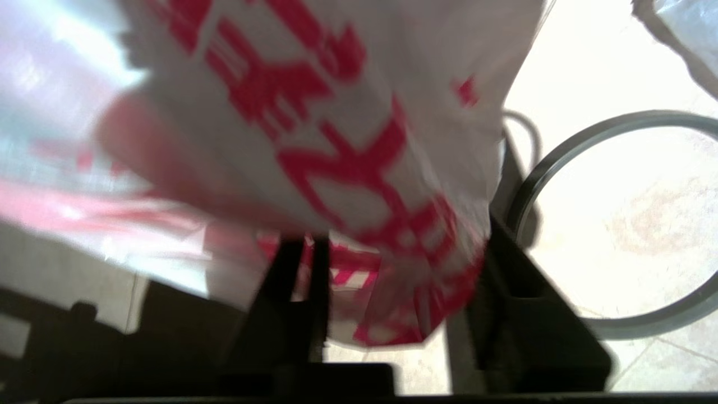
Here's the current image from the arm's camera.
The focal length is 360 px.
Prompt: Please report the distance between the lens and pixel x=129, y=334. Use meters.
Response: 0.478

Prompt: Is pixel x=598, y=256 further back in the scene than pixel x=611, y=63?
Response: yes

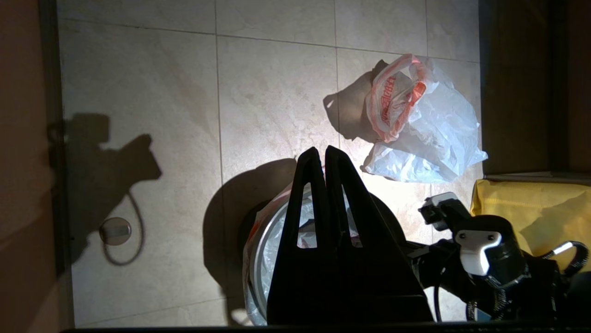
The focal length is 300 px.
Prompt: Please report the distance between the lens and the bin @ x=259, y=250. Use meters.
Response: 0.450

